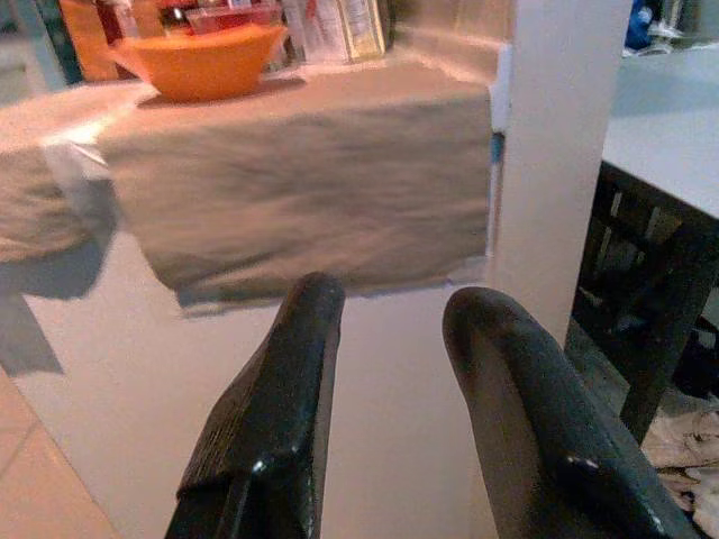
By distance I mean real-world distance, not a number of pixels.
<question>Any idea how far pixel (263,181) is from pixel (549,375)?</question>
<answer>About 0.350 meters, straight-line.</answer>
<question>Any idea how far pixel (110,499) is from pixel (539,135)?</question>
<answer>About 0.712 meters, straight-line.</answer>
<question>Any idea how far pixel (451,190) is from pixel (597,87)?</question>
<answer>About 0.146 meters, straight-line.</answer>
